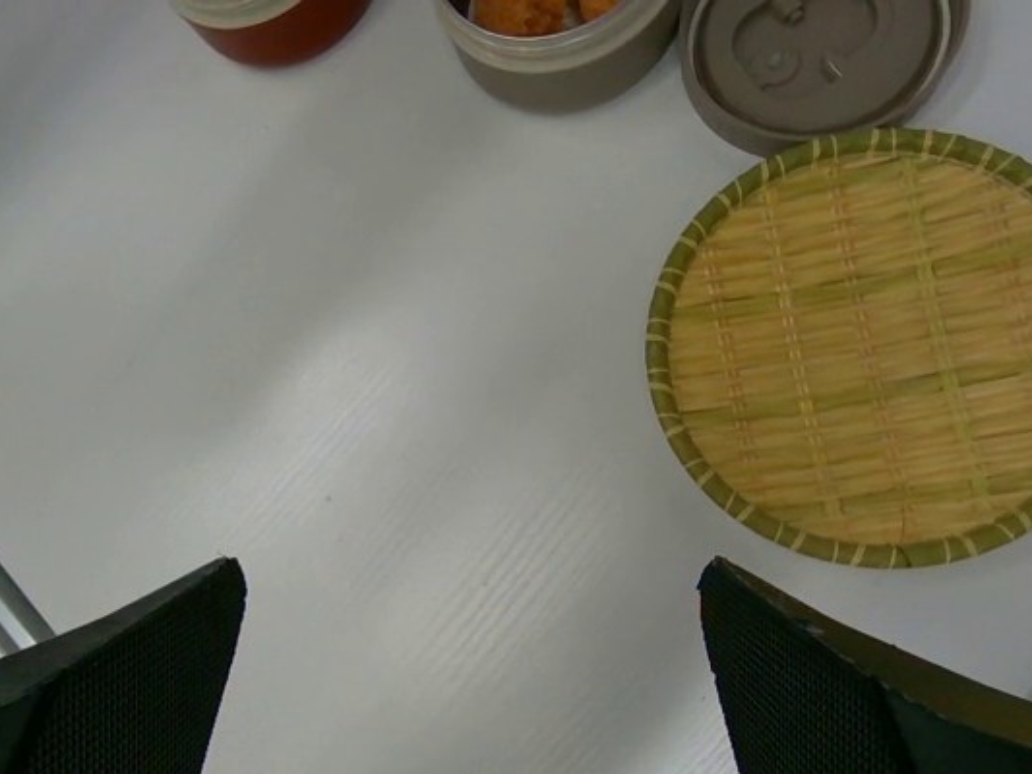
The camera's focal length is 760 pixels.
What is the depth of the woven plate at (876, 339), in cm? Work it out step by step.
Physical span ≈ 17.7 cm
Edge pixels: (876, 130), (876, 565)
Apparent span = 565 - 130 = 435 px
Depth = focal length * physical span / apparent span = 760 * 17.7 / 435 = 30.9 cm
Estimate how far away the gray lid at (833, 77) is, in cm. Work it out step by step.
Physical span ≈ 10.5 cm
Edge pixels: (684, 77), (938, 77)
Apparent span = 938 - 684 = 254 px
Depth = focal length * physical span / apparent span = 760 * 10.5 / 254 = 31.4 cm
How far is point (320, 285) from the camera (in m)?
0.386
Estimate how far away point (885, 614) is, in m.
0.301
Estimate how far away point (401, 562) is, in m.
0.356
